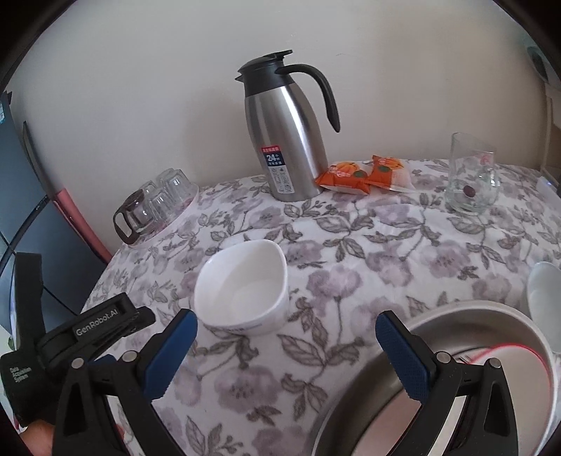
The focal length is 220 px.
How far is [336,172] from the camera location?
0.363 meters

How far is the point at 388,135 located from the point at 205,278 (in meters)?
0.476

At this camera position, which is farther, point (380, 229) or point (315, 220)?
point (315, 220)

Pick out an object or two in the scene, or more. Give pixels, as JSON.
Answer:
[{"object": "glass carafe", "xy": [135, 214]}]

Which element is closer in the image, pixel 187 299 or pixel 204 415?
pixel 204 415

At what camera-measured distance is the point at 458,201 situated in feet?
0.859

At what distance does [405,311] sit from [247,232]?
278mm

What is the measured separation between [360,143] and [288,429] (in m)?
0.539

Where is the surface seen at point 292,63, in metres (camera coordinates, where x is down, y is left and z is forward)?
(-0.398, -0.017, 0.339)

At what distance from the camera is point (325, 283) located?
0.264 meters

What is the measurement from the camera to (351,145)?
0.451m

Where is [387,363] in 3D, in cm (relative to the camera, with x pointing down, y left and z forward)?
(8.6, -7.6, 13.0)

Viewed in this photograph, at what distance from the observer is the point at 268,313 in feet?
0.629

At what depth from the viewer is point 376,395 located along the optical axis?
11.8cm

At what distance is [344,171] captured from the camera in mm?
361

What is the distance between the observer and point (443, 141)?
36.6cm

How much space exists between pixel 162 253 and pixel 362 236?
0.412 m

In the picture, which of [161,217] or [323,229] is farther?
[161,217]
